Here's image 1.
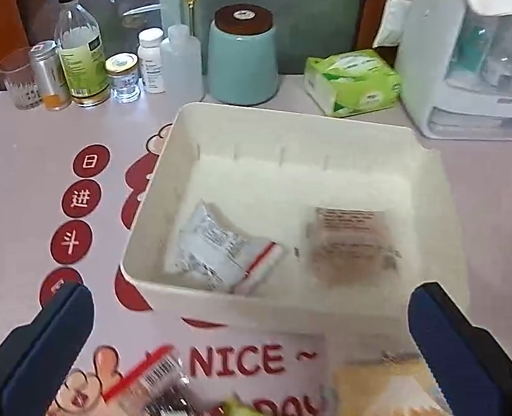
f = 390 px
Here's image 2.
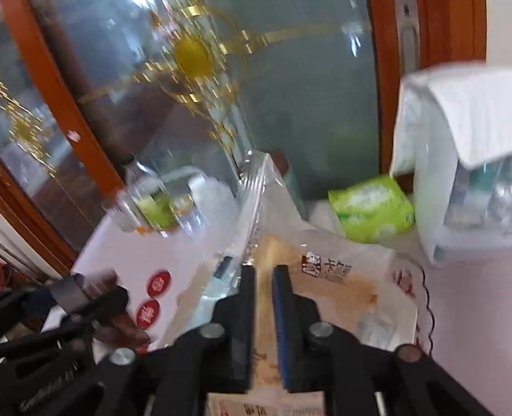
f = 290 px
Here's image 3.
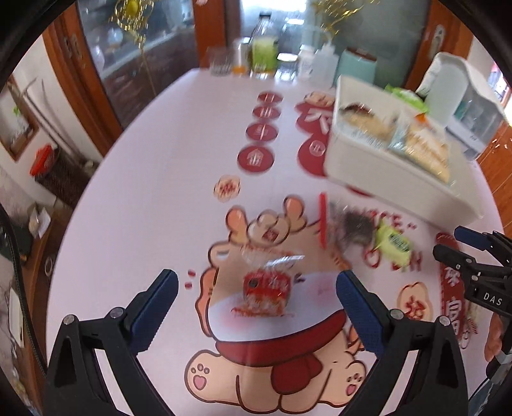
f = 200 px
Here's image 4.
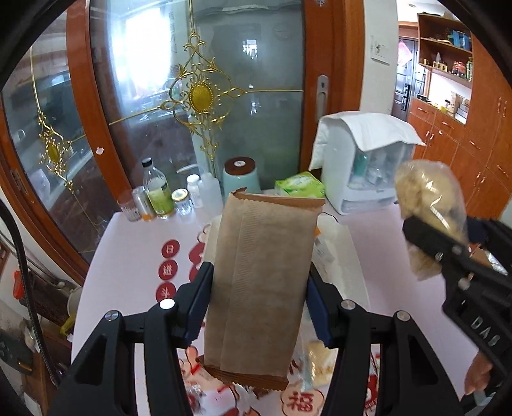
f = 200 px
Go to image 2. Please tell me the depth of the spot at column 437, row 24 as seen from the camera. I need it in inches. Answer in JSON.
{"value_in": 11.5}
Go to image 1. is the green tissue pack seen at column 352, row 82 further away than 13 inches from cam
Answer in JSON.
{"value": true}
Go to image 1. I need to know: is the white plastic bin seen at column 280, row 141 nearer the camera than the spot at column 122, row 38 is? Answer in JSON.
{"value": true}
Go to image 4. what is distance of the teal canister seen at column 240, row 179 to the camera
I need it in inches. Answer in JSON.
{"value_in": 20.5}
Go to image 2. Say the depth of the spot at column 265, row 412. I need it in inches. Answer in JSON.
{"value_in": 11.9}
